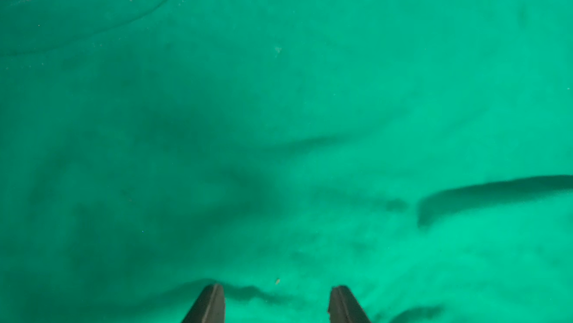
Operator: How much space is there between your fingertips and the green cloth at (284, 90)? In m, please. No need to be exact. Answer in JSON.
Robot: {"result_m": 0.08}
